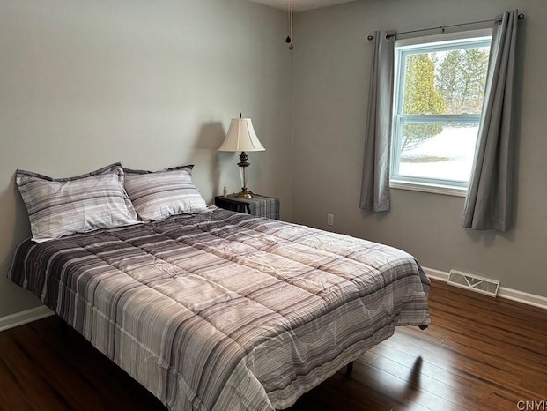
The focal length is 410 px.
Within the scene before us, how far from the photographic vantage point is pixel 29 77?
2658mm

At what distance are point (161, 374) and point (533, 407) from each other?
5.96 feet

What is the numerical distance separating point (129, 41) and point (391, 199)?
2653 mm

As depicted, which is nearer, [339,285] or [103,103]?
[339,285]

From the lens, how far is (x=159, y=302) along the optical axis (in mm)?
1698

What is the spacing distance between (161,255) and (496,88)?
2.66 m

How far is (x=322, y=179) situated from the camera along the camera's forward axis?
175 inches

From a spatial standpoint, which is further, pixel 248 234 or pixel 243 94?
pixel 243 94

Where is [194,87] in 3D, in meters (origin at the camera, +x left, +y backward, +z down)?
(0.71, -3.63, -1.05)

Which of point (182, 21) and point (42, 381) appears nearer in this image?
point (42, 381)

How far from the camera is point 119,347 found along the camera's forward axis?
1795mm

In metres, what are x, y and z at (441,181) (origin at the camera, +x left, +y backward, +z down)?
(-1.50, -3.63, -0.22)

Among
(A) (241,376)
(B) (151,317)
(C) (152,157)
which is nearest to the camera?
(A) (241,376)

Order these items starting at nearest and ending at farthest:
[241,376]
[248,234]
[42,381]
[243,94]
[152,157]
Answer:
[241,376]
[42,381]
[248,234]
[152,157]
[243,94]

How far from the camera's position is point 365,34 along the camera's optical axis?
3866 mm

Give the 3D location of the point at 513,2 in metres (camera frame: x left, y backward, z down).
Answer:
(-1.77, -2.99, -1.49)

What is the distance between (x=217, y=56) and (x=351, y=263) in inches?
97.7

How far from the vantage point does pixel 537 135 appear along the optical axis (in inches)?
118

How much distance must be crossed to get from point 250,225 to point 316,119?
1.89 m

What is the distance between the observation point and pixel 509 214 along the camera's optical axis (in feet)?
10.3

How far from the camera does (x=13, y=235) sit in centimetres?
272

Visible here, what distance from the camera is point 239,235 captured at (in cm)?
270

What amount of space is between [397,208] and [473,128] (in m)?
0.96
